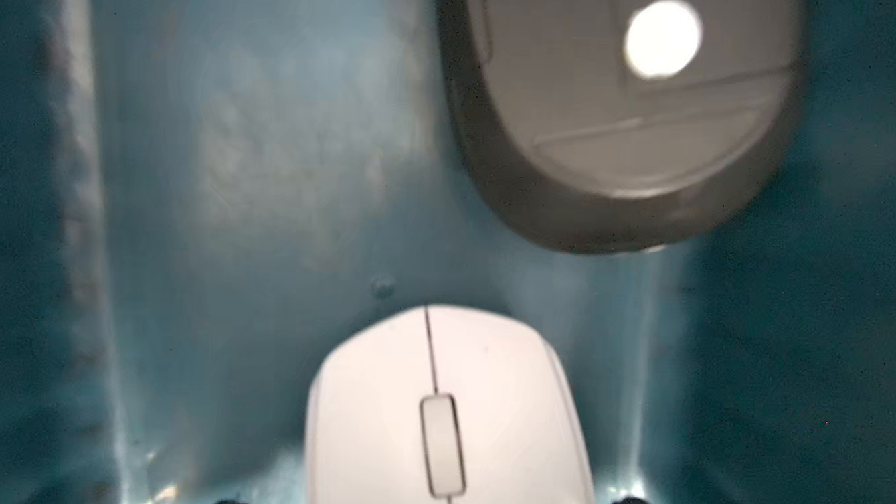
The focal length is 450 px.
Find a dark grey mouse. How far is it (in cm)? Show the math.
Location: (617, 61)
Endpoints: (445, 59), (800, 59)
Apparent size = 800 − 445 = 355 px
True size ≈ 5.3 cm
Depth = focal length × true size / apparent size = 450 × 5.3 / 355 = 6.7 cm
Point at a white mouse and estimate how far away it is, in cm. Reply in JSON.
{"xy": [449, 492], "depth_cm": 8.4}
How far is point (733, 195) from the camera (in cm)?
7.3
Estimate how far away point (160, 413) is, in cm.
10.6
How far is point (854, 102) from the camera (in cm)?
6.5
